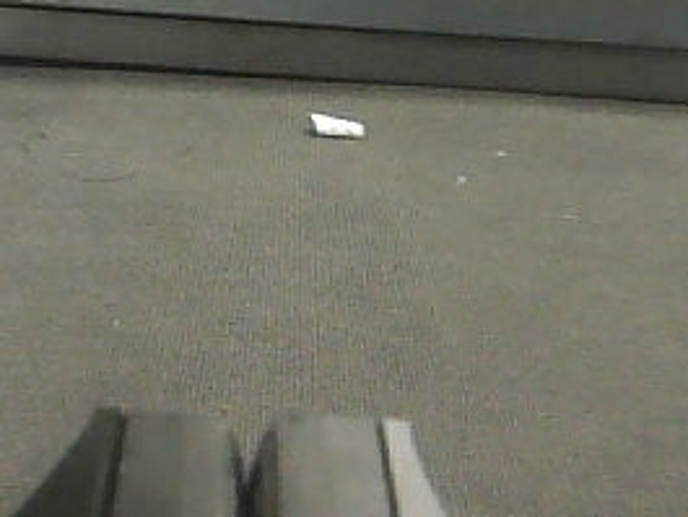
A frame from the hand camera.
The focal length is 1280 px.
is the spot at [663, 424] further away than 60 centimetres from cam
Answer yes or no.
no
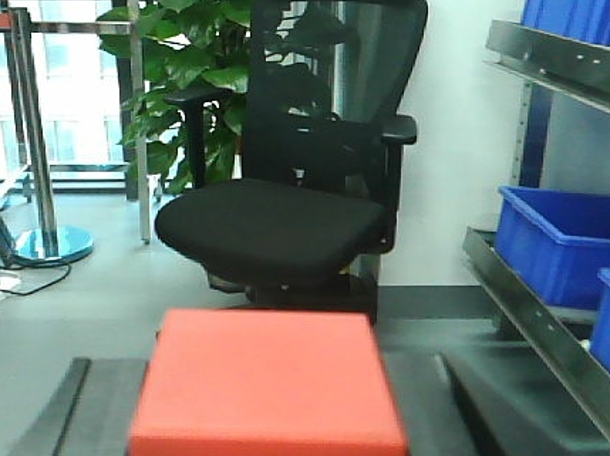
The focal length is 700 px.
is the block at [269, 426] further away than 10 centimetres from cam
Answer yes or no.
no
